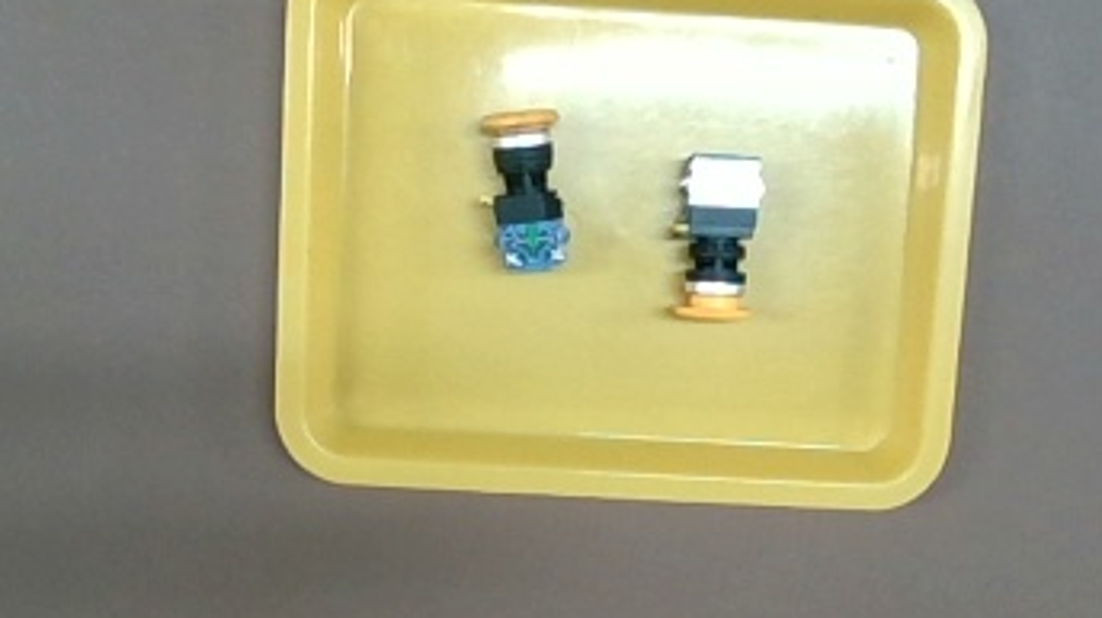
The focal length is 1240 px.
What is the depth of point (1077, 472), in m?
0.64
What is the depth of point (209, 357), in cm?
63.1
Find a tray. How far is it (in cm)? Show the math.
Location: (607, 472)
Opposite edges: (280, 205), (967, 243)
Apparent size = sqrt((967 - 280)^2 + (243 - 205)^2) = 688 px
Physical size ≈ 33.2 cm
Distance from the camera = focal length * physical size / apparent size = 1240 * 33.2 / 688 = 59.8 cm
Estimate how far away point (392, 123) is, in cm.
61.7
